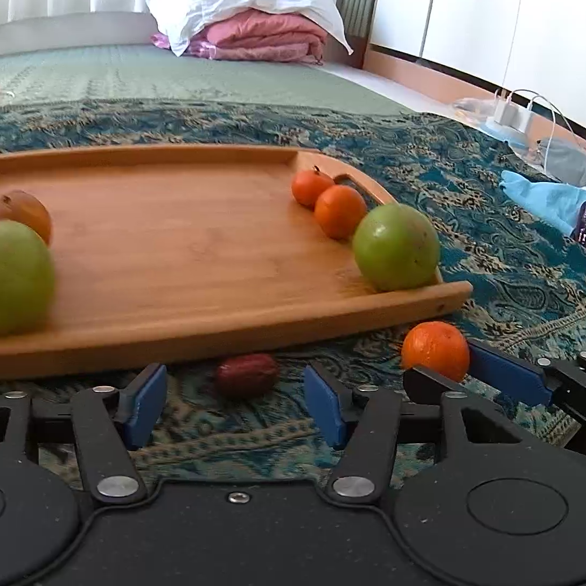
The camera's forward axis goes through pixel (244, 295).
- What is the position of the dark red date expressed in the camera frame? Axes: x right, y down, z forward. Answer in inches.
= (0.1, 1.8, 7.2)
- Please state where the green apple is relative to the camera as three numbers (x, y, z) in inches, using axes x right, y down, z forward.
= (3.8, -0.6, 9.2)
